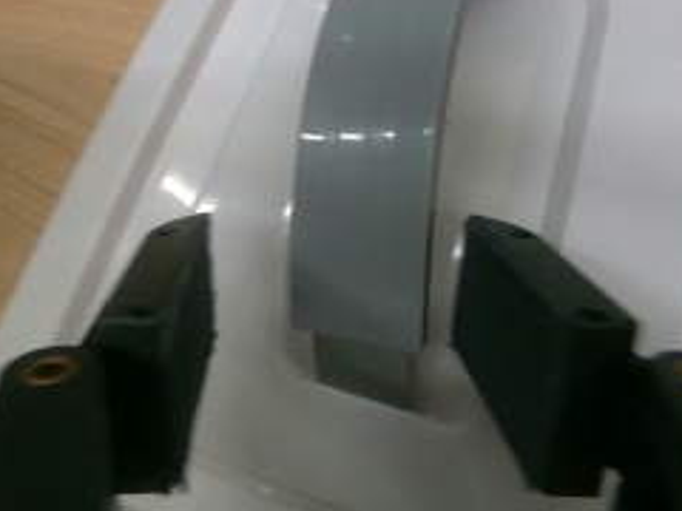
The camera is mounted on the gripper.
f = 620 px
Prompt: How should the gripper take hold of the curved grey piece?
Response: Close the two fingers gently on its side edges, as its smooth surface may be slippery.

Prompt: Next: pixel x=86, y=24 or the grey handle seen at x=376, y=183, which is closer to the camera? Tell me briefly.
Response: That's the grey handle seen at x=376, y=183.

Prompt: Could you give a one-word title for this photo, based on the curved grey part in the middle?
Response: Handle

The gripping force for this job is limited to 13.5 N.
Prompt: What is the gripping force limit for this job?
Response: 13.5 N

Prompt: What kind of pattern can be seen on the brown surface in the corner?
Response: Wood grain

